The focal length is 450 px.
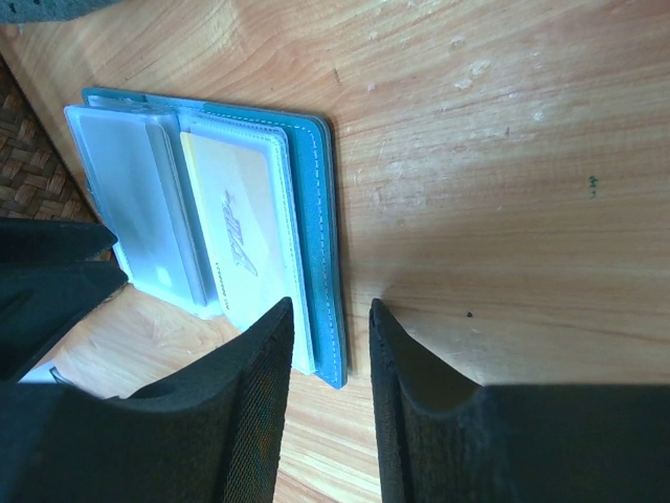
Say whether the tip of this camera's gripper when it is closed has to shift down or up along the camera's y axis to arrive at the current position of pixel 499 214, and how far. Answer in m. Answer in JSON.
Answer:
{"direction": "up", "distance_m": 0.027}

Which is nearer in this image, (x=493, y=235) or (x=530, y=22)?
(x=530, y=22)

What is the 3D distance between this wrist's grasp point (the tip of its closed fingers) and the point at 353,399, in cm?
5.6

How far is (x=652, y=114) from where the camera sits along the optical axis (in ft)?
0.26

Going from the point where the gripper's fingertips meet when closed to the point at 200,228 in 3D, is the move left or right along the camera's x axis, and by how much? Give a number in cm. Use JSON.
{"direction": "left", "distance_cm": 5.5}

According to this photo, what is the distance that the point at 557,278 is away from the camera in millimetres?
103

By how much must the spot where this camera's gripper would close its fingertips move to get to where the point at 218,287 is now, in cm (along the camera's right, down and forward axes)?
(-4.9, -0.3, 4.7)

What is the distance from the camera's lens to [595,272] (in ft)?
0.32

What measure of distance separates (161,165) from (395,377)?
5.32 inches

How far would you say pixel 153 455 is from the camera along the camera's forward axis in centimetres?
5.0

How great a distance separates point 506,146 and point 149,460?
0.09 metres

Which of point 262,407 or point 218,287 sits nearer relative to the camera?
point 262,407

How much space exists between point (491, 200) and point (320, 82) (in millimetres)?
57

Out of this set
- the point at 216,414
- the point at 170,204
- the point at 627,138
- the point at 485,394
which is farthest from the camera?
the point at 170,204

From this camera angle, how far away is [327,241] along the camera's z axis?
0.465 ft

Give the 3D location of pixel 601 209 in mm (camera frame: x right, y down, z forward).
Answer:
(55, -9, 90)

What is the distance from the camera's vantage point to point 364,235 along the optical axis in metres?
0.14

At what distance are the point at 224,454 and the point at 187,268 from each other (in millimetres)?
146

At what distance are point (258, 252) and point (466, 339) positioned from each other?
7.8cm

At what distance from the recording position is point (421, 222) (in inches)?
4.82

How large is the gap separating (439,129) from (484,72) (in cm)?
1.7

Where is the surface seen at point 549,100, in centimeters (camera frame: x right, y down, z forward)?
(4.3, -3.0, 8.8)

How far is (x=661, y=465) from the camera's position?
2.9 cm

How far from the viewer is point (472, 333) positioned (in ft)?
0.42

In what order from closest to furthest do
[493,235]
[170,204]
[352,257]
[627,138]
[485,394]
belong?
[485,394], [627,138], [493,235], [352,257], [170,204]

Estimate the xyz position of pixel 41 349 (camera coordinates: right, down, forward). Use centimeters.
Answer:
(-12.5, 4.2, 19.4)

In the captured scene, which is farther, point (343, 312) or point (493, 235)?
point (343, 312)
